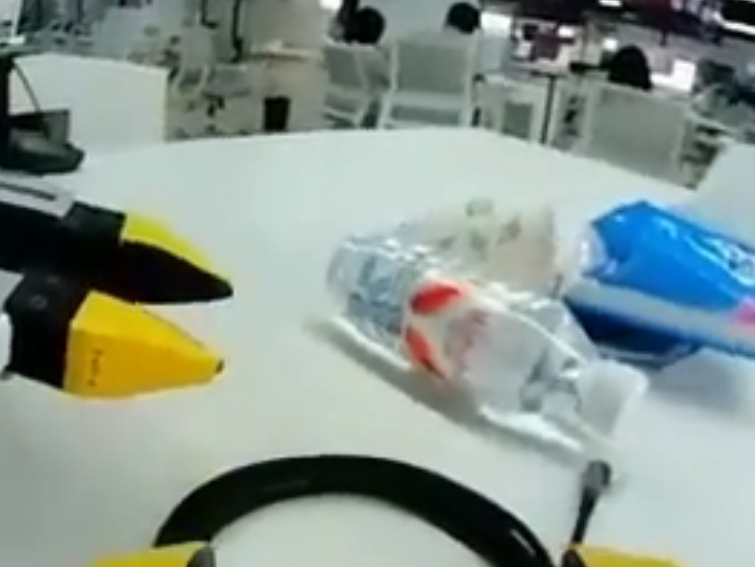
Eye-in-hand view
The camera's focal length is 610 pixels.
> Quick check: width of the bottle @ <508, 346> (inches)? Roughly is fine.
2 in
